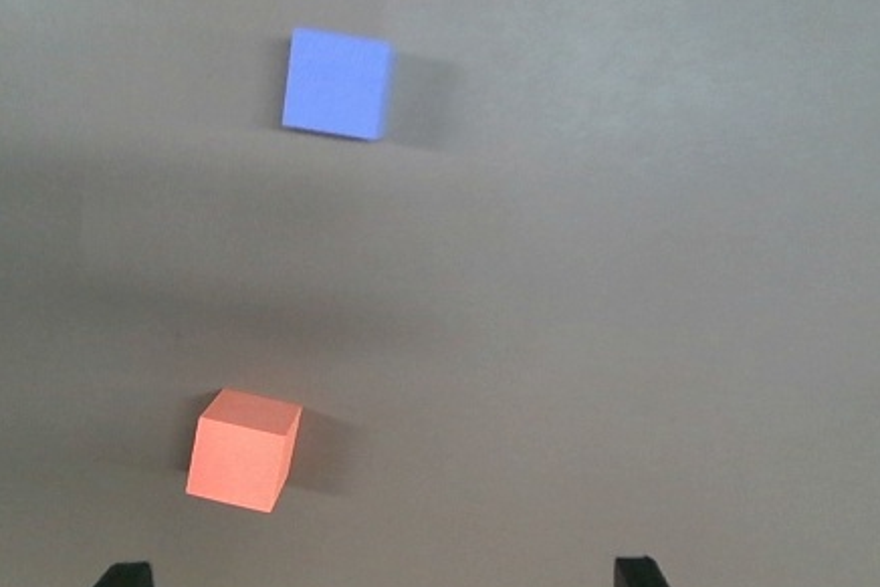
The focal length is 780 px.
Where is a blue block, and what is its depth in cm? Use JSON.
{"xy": [340, 73], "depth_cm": 48.2}
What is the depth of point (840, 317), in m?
0.570
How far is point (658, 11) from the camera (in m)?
0.524
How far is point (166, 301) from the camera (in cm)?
58.2
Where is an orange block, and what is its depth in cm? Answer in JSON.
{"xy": [245, 436], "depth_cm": 53.9}
